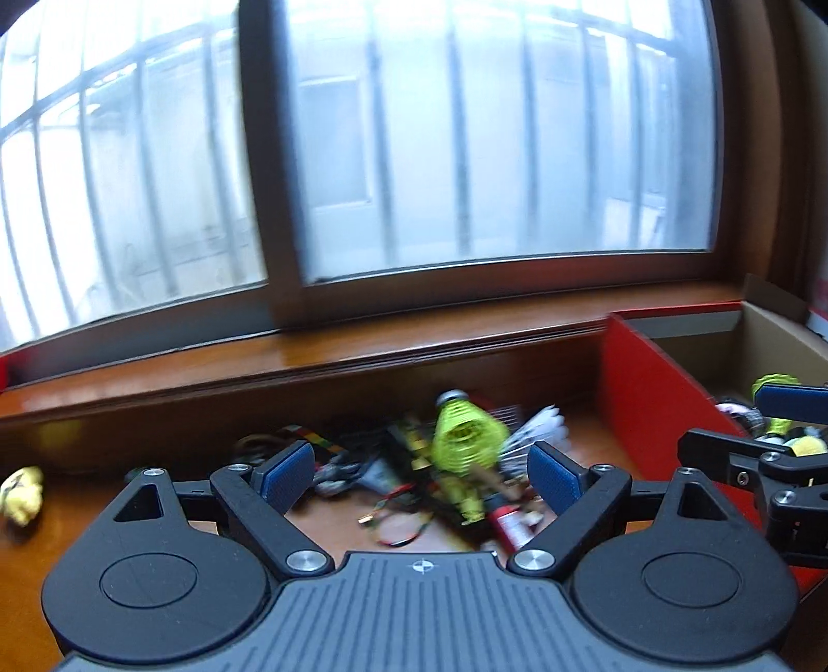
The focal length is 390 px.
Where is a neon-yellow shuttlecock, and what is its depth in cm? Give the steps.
Position in the image: (467, 434)
Endpoints: (448, 471), (477, 407)
Size in pixels = √((477 − 448)² + (471 − 407)²) = 70 px
Actual size ≈ 5.9 cm
Depth = focal length × actual size ÷ size in pixels = 390 × 5.9 ÷ 70 = 32.9 cm
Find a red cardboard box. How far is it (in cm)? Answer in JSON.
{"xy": [668, 360], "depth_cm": 27.9}
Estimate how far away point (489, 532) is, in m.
0.29
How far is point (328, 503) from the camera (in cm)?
32.5
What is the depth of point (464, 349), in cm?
37.3
